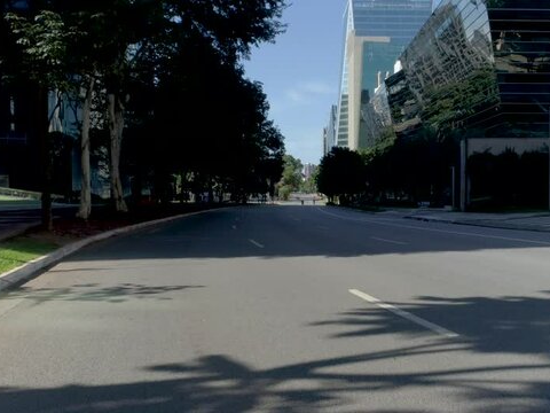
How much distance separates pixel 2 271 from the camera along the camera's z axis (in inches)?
481

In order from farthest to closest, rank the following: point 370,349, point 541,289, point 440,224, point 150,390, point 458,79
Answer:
point 458,79, point 440,224, point 541,289, point 370,349, point 150,390

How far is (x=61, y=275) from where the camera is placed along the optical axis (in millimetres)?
12927

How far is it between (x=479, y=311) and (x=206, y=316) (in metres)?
3.35

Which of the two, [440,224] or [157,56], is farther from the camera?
[440,224]

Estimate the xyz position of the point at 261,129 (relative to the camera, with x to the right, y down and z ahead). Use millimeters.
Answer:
(-1164, -6925, 63341)

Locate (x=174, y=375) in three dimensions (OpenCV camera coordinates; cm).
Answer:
(-85, 143, 602)

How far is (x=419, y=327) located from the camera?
7.70 meters

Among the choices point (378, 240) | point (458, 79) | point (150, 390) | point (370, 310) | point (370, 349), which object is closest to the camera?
point (150, 390)

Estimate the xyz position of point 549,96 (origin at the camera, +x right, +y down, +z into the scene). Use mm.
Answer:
(25915, -10336, 65555)

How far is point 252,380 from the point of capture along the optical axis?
229 inches

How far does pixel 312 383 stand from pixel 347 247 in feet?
42.3

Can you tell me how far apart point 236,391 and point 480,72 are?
6782cm

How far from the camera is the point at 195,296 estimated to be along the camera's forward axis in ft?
33.5

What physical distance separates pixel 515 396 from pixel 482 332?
2.20m

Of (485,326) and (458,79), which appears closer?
(485,326)

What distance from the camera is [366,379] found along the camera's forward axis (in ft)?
18.9

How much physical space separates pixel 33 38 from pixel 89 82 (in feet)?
18.4

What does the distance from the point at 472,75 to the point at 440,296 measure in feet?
213

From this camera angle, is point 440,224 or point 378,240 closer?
point 378,240

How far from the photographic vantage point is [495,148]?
55.3m

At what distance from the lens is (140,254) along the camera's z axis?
56.0 feet

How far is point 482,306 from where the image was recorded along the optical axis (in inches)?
351
